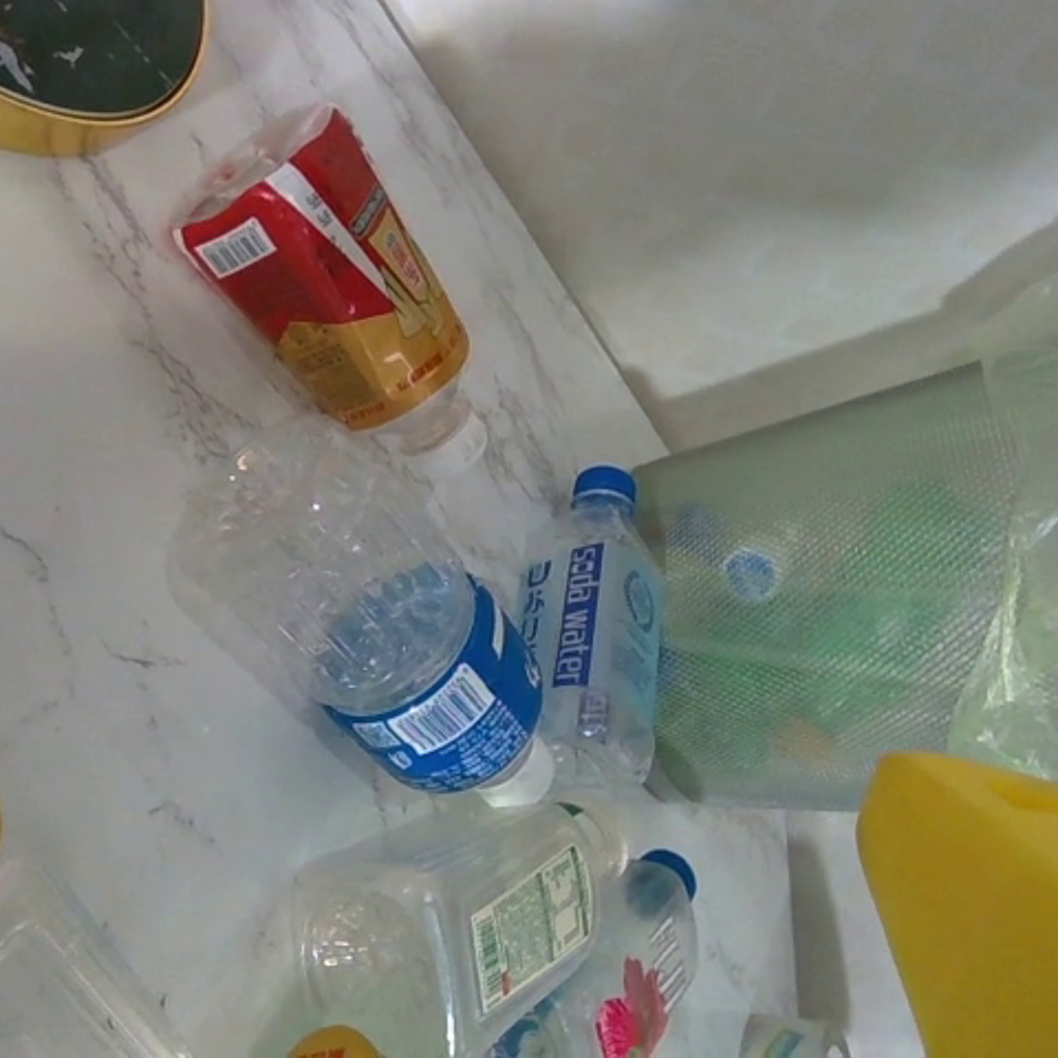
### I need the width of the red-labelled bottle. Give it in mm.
Approx. 58mm

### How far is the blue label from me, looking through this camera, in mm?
Approx. 261mm

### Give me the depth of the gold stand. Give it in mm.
Approx. 212mm

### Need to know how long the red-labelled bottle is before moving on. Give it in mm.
Approx. 132mm

